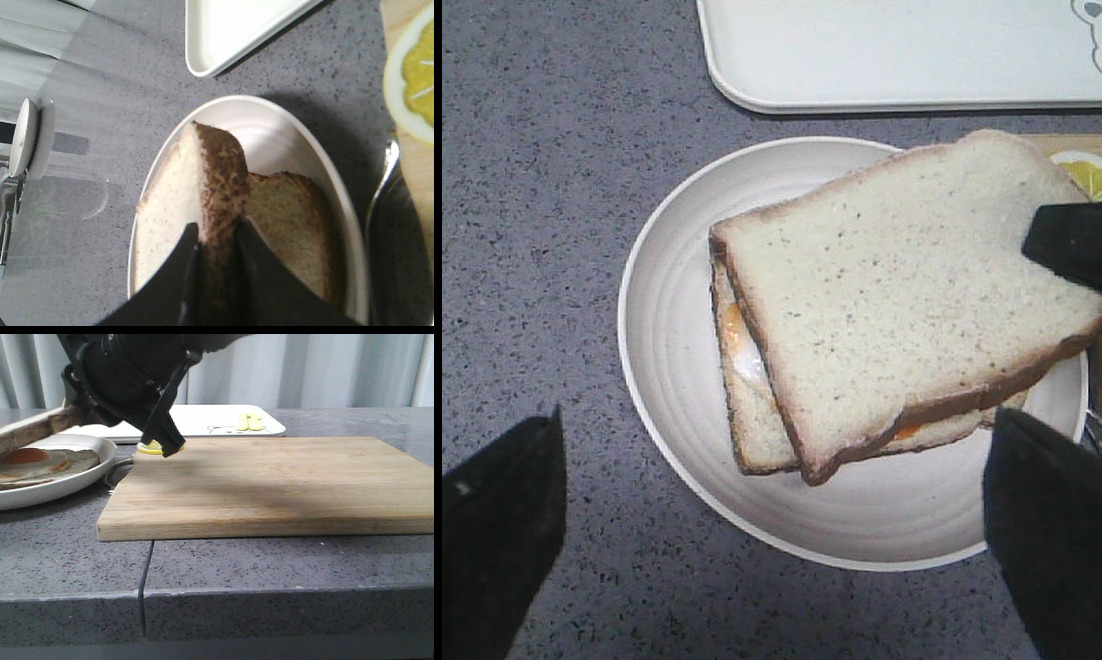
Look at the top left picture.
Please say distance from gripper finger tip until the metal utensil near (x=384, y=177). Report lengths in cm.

7.3 cm.

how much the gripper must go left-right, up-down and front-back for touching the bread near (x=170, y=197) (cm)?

2.3 cm left / 0.2 cm up / 3.4 cm forward.

